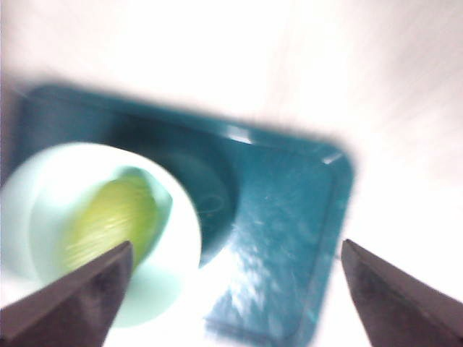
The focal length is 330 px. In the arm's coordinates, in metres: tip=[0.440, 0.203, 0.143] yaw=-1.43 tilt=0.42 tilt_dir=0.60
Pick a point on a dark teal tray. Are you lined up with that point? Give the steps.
Dark teal tray: at (269, 191)
Going straight down, the gripper lands at: (267, 214)
Offset right in the image: about 0.000 m
Offset up in the image: about 0.017 m
Image right, in the arm's axes = (cos(yaw), sin(yaw)) = (cos(-1.43), sin(-1.43)) = (0.140, -0.990)
Image up, in the arm's axes = (-sin(yaw), cos(yaw)) = (0.990, 0.140)
Move = offset right * image right + offset up * image up = 0.000 * (0.140, -0.990) + 0.017 * (0.990, 0.140) = (0.017, 0.002) m
Target = tip + move = (0.440, 0.203) + (0.017, 0.002) = (0.457, 0.205) m
Distance to move = sqrt(0.017^2 + 0.002^2) = 0.017 m
Lined up (within 0.02 m)? 0.017 < 0.02, so yes
